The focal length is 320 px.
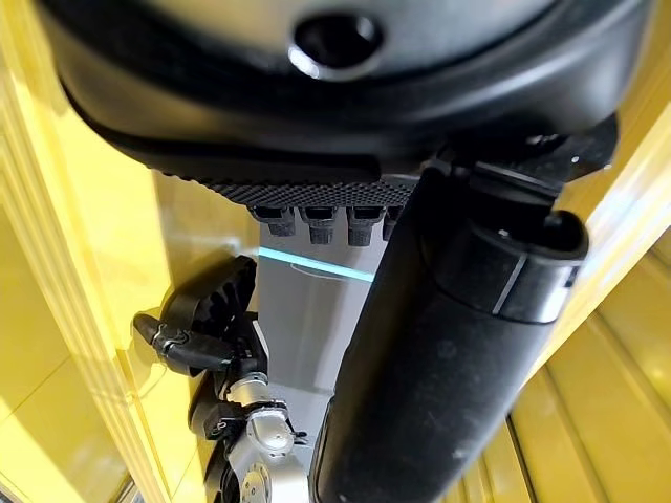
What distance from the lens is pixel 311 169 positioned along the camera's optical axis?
2.61 inches

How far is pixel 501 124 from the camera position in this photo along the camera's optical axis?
5.2 cm

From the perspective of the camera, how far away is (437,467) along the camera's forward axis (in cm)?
7.9

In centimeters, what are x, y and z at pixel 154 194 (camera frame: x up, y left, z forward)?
(6.3, 17.8, 29.1)

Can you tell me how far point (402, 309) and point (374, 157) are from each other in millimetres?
31

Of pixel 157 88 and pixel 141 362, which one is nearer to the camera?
pixel 157 88

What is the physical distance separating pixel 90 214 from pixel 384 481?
262mm

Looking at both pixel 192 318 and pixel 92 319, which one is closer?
pixel 92 319

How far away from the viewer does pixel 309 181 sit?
74mm

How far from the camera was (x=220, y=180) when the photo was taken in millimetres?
74

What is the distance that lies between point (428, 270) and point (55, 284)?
0.308m

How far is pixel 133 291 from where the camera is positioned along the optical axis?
0.297 metres

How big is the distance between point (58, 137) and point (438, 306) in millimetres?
258

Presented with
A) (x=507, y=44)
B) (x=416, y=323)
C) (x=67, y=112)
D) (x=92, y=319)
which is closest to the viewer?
(x=507, y=44)

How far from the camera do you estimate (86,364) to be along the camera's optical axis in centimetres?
31.3

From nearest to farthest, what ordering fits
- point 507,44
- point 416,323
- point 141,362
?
1. point 507,44
2. point 416,323
3. point 141,362

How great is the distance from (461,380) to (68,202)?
26.6 cm

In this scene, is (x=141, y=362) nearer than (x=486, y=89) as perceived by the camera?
No

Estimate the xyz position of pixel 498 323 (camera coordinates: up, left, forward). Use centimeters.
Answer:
(-1.1, -2.8, 6.0)

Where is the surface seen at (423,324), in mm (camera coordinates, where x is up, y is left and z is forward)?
(-12, -15, 64)

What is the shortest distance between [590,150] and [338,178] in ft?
0.152

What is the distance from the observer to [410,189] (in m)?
0.092

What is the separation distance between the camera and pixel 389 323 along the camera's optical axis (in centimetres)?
6.8
